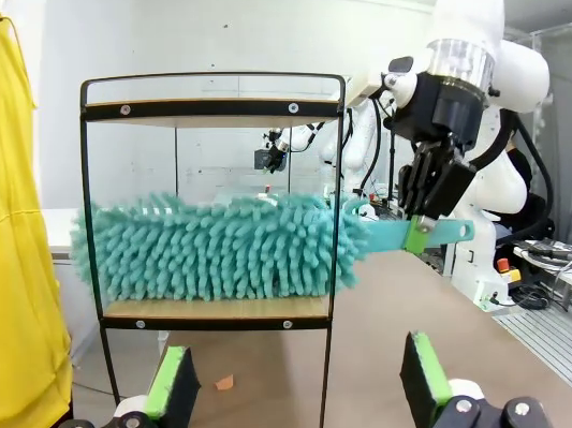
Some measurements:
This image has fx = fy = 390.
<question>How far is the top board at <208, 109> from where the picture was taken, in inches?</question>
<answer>11.1</answer>
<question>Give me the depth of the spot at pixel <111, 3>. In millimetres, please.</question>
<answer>2410</answer>
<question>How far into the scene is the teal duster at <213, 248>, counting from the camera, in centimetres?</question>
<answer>31.1</answer>
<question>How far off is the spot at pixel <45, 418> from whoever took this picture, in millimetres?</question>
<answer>380</answer>
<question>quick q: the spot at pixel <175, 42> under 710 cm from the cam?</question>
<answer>yes</answer>
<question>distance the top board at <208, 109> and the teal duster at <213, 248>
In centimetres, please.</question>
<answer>11.1</answer>
